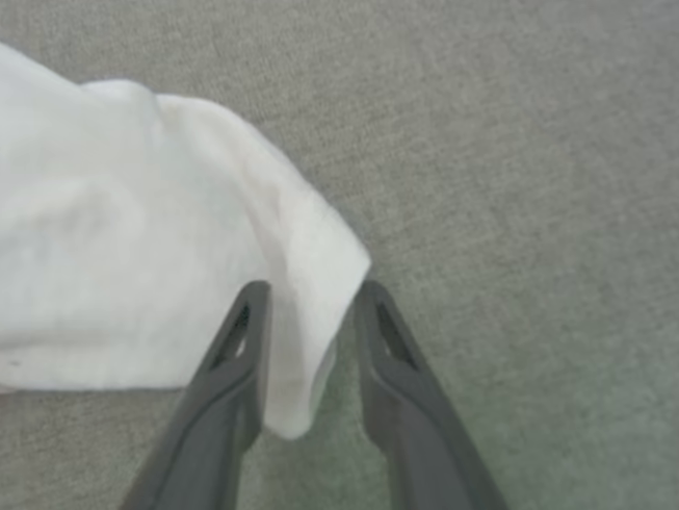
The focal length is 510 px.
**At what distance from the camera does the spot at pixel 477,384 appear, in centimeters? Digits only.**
12.1

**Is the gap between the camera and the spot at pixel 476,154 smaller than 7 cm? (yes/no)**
no

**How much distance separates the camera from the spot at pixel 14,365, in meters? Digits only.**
0.107

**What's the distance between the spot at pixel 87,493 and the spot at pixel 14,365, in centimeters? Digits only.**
3.5

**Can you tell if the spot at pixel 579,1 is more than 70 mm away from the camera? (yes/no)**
yes

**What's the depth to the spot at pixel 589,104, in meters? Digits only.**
0.145

